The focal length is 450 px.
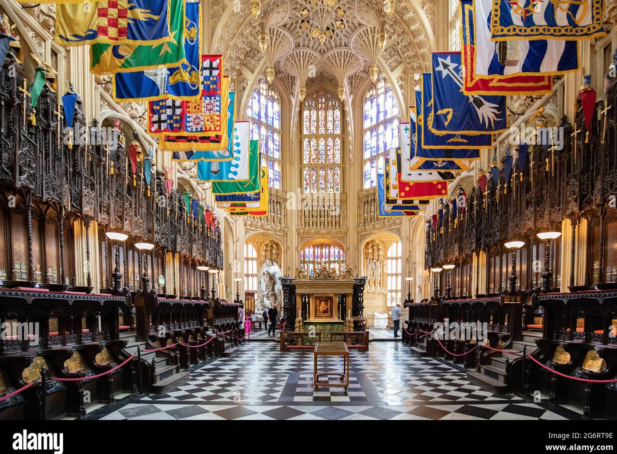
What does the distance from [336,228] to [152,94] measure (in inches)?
1116

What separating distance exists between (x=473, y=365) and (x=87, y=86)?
11.8 m

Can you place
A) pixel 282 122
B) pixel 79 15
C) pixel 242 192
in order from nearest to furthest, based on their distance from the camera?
pixel 79 15 → pixel 242 192 → pixel 282 122

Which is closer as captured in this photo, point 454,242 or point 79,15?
point 79,15

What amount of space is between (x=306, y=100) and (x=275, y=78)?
133 inches

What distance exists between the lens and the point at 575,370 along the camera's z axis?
23.6 ft

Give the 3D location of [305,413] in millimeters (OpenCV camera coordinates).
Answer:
(-38, 2844, 6867)

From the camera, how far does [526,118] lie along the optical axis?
1311cm

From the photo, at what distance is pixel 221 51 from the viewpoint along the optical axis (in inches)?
979

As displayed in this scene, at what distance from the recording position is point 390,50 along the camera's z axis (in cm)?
3039

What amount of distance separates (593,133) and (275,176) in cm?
2964

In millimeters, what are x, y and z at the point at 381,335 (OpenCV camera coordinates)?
(3815, 5667, 23409)

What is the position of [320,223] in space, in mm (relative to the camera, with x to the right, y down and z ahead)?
(1004, -291, 37398)

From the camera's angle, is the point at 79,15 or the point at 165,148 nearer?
the point at 79,15

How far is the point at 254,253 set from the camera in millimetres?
37585

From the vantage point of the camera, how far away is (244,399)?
7.92m

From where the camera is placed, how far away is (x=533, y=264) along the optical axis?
1227cm

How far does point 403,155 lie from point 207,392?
11539 mm

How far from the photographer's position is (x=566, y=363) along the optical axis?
24.1 ft

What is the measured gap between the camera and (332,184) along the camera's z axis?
38.3m

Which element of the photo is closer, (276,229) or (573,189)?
(573,189)

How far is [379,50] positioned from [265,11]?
806cm

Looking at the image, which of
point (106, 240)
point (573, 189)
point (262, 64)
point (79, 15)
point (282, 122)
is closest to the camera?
point (79, 15)
